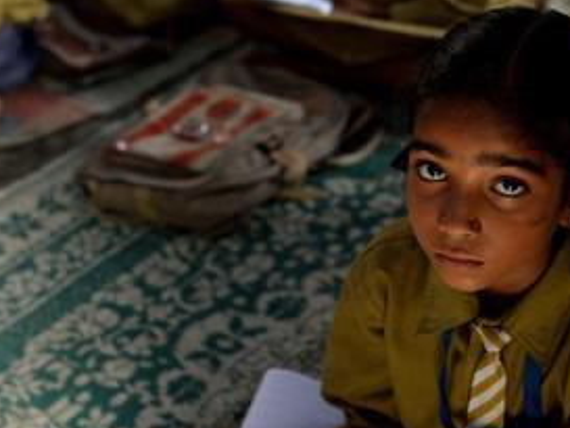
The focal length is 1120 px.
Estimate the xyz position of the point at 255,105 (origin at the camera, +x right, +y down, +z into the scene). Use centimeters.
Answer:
(-8, -30, 314)

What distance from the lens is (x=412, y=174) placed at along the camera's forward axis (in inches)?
57.4

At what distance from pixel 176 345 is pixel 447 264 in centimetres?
110

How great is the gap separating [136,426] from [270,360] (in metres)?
0.35

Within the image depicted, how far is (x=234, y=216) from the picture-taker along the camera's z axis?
2.81 meters

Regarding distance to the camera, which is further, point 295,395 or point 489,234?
point 295,395

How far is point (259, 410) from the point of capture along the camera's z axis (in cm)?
202

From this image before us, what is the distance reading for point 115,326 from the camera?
2468mm

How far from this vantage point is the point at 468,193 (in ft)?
4.63

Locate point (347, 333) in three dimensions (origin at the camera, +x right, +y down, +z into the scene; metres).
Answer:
(0.09, 0.18, 1.72)

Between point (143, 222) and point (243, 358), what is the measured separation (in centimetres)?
59

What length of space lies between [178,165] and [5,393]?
83cm

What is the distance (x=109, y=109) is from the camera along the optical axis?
336 centimetres

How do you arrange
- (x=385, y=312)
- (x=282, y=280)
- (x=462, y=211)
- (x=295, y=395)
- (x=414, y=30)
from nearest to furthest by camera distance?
(x=462, y=211) → (x=385, y=312) → (x=295, y=395) → (x=282, y=280) → (x=414, y=30)

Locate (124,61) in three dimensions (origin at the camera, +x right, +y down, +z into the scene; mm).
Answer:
(-513, -487, 3560)

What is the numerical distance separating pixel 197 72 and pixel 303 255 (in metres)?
1.05

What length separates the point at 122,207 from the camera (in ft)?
9.22

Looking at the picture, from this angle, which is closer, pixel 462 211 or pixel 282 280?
pixel 462 211

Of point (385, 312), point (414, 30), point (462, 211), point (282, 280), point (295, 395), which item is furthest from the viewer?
point (414, 30)

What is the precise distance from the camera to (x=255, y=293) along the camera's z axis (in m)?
2.60

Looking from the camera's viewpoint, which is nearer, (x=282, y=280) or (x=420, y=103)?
(x=420, y=103)

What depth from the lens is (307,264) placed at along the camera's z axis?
8.85 feet

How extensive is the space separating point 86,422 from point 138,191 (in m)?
0.74
